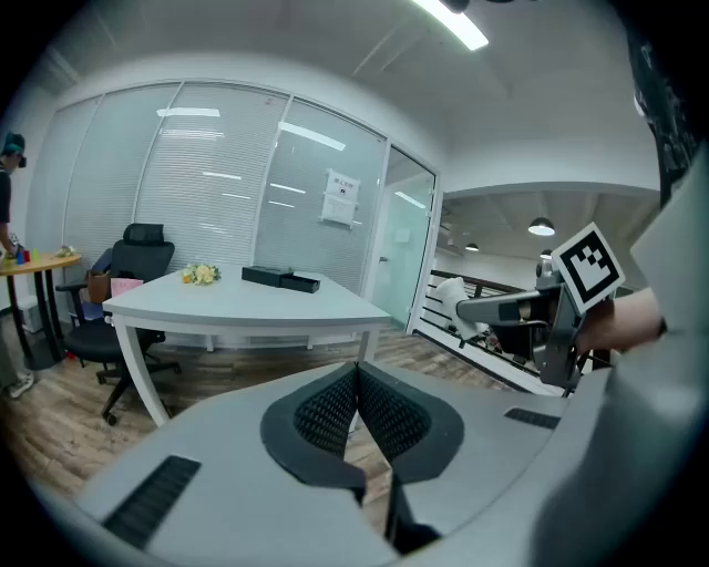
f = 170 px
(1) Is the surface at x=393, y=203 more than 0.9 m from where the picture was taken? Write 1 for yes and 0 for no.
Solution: 1
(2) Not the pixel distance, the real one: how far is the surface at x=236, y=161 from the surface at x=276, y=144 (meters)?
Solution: 0.373 m
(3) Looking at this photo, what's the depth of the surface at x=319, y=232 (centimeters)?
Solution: 152.8 cm
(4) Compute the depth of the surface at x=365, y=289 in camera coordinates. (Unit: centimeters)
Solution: 190.8 cm
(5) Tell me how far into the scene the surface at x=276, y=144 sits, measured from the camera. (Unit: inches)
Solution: 44.8 in
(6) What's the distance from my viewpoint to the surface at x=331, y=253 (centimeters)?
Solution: 163.2 cm
